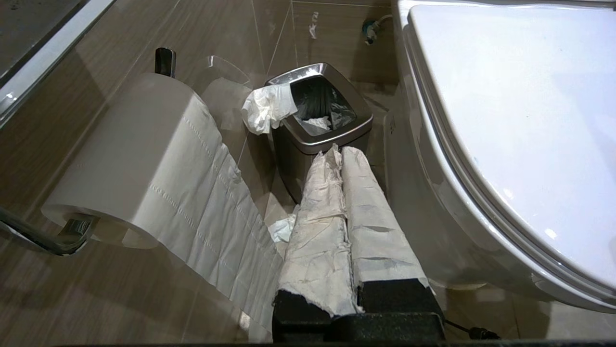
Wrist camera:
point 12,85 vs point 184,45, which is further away Point 184,45.
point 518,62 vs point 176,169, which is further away Point 518,62.
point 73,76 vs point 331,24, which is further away Point 331,24.
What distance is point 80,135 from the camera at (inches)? 9.6 in.
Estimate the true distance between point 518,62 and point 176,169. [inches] 19.9 in.
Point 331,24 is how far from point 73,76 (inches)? 35.8 in.
